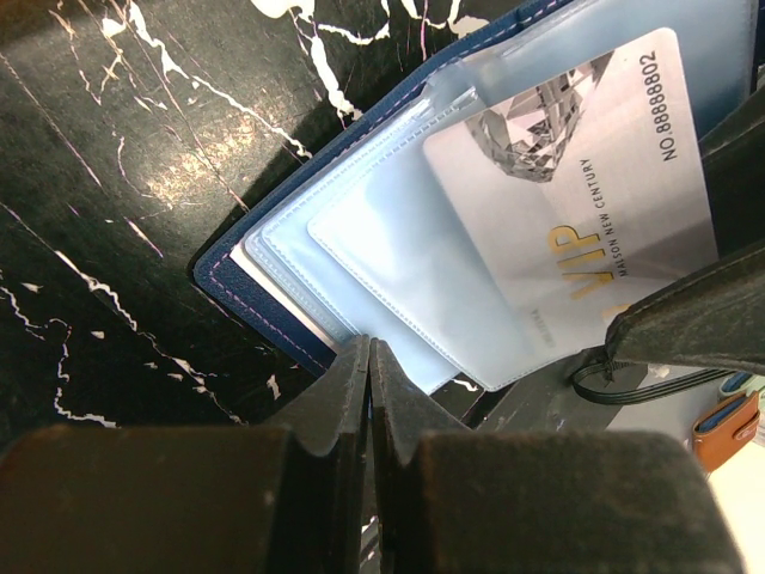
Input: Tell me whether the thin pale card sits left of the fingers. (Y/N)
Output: N.
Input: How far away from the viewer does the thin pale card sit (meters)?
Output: 0.109 m.
